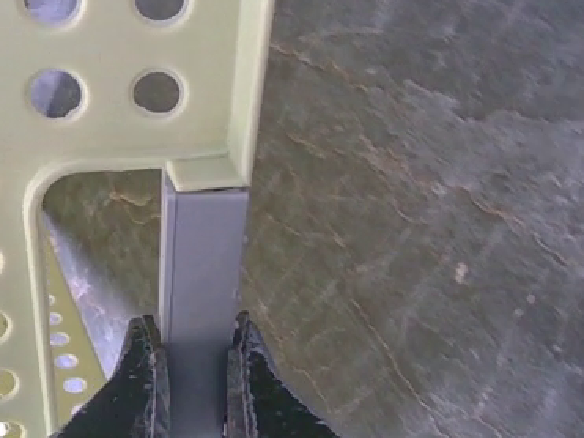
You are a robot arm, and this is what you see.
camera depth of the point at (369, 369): 8.1 in
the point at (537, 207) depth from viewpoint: 7.0 in
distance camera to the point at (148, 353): 4.5 in
